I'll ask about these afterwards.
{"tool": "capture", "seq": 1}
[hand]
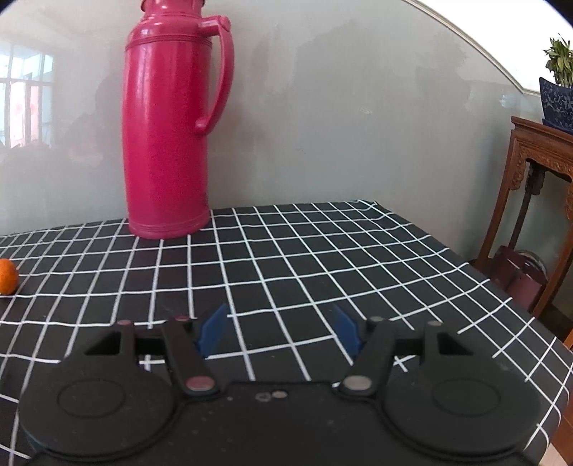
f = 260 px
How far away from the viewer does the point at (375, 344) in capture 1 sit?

The distance between the camera and the point at (375, 344) in capture 1 comes out to 73 mm.

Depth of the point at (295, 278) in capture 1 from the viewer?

The distance between the camera and the point at (295, 278) in capture 1 comes out to 294 mm.

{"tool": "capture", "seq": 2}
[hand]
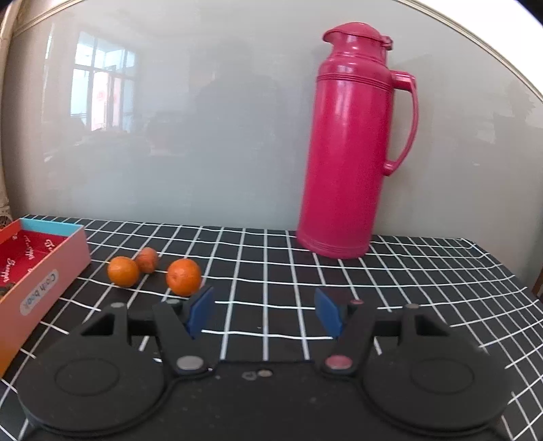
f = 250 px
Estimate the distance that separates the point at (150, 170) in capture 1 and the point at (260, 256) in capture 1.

The Euclidean distance from the point at (150, 170) in capture 1 to the point at (260, 256) in capture 1 measures 187 mm.

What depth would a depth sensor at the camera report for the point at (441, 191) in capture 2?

Along the camera's viewing axis, the point at (441, 191) in capture 2 is 479 mm out.

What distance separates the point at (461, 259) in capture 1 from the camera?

The image puts the point at (461, 259) in capture 1 at a depth of 346 mm.

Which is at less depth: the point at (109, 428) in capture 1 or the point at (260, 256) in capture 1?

Of the point at (109, 428) in capture 1 and the point at (260, 256) in capture 1, the camera is closer to the point at (109, 428) in capture 1.

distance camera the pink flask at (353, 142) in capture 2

The distance between the camera and the pink flask at (353, 142) in capture 2 comes out to 334 mm.

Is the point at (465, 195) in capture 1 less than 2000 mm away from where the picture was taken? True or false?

true

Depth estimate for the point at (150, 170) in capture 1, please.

Along the camera's viewing axis, the point at (150, 170) in capture 1 is 316 mm out.

